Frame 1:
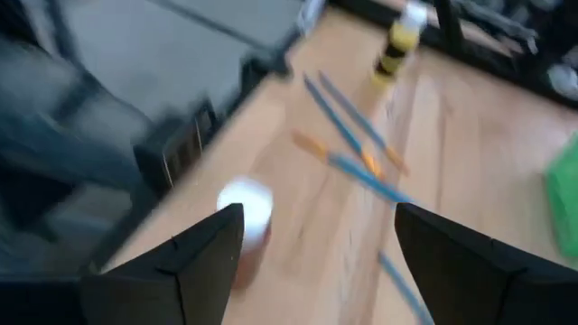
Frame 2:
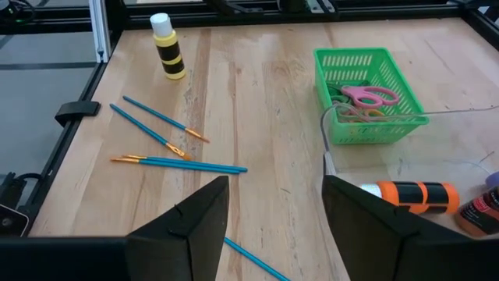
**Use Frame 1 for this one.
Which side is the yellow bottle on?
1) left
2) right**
2)

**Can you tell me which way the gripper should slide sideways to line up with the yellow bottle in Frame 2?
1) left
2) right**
1)

